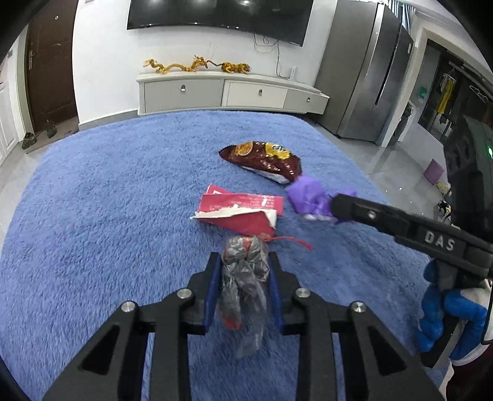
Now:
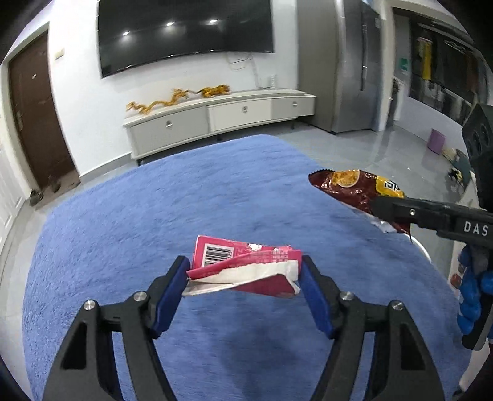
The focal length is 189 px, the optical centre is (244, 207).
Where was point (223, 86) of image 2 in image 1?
[244, 65]
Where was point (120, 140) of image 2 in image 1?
[129, 95]
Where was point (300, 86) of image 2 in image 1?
[317, 85]
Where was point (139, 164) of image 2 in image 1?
hidden
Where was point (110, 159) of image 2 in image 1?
[113, 112]
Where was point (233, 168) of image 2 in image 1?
[270, 137]
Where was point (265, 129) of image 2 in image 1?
hidden
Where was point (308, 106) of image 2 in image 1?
[320, 105]
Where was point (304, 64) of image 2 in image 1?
[327, 65]
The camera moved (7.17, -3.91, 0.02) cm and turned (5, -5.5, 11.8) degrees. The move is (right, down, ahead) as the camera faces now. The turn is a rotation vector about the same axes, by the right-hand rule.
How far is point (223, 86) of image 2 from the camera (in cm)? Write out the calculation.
Match in image 1: (244, 65)
Lens distortion: too large to triangulate
Depth by eye ≈ 137.0 cm
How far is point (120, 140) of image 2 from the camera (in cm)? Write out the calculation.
Match in image 1: (129, 95)
Lens distortion: too large to triangulate
Depth by eye ≈ 129.5 cm
